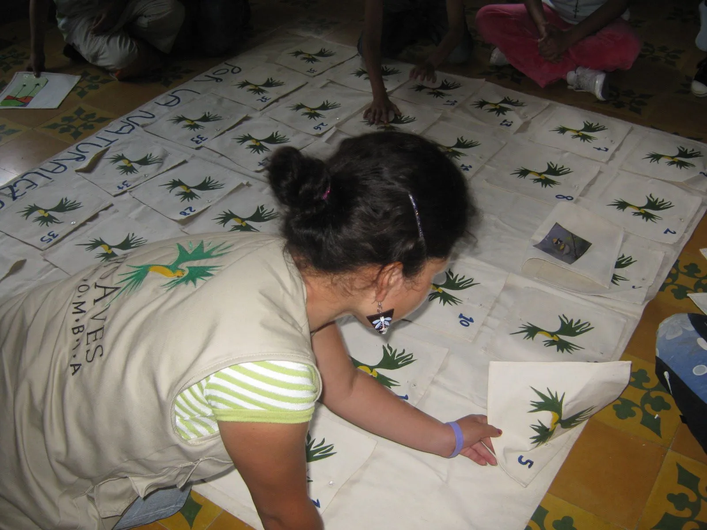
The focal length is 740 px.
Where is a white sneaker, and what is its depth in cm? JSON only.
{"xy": [588, 81], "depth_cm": 239.4}
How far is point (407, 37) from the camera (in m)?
2.828
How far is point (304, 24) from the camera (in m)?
3.059
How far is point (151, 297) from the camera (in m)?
1.018
